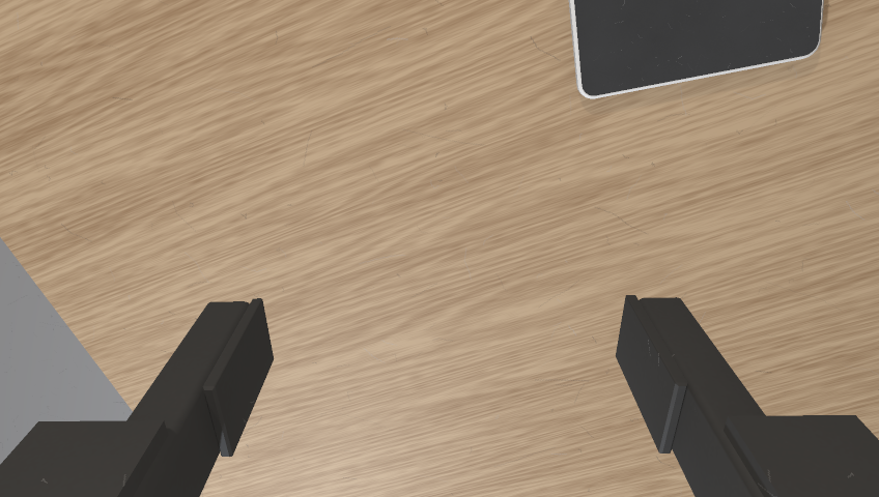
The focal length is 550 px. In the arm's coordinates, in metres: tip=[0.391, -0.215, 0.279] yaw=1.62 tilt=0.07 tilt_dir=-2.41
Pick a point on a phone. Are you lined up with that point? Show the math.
Phone: pixel (685, 39)
Where the gripper would land: (458, 122)
Error right in the picture ≈ 0.135 m
Error up in the picture ≈ 0.049 m
Picture right, in the arm's axes = (cos(yaw), sin(yaw)) = (cos(1.62), sin(1.62)) = (-0.049, 0.999)
Picture up, in the arm's axes = (-sin(yaw), cos(yaw)) = (-0.999, -0.049)
Move = error right × picture right + error up × picture up = 0.135 × (-0.049, 0.999) + 0.049 × (-0.999, -0.049) = (-0.056, 0.132) m
New position = tip + move = (0.391, -0.215) + (-0.056, 0.132) = (0.335, -0.083) m
Length of the move = √((-0.056)² + 0.132²) = 0.143 m
Lined up (within 0.02 m)? 0.143 ≥ 0.02, so no
